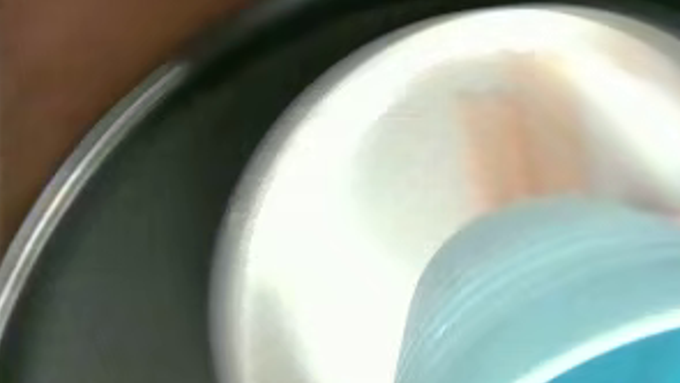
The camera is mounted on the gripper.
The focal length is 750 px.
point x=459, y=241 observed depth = 9.2 inches
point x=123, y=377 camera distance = 9.3 inches
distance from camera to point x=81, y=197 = 8.8 inches
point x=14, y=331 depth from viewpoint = 8.9 inches
